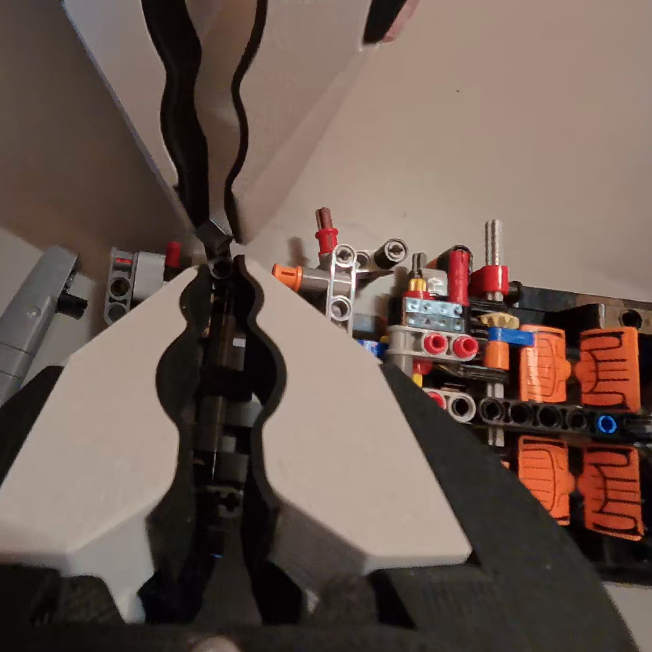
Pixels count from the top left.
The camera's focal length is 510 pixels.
Input: In this image, which is closer: pixel <489, 137> or pixel <322, 446>?
Output: Looks like pixel <322, 446>.
Input: Can you measure pixel <638, 150> to pixel <322, 446> (centimetres)?
Output: About 20.5 centimetres.
Input: distance camera pixel <227, 160>
Give it in centimetres.
Output: Maybe 17.7 centimetres.
Input: Determine whether pixel <214, 198> or pixel <638, 150> is closer to the camera.
Output: Looks like pixel <214, 198>.
Input: What's the distance to pixel <634, 352> from the camera position (centimetres)?
Output: Roughly 16.3 centimetres.
Input: dist pixel <634, 352> to pixel <247, 73> (centimetres)?
Output: Roughly 13.1 centimetres.
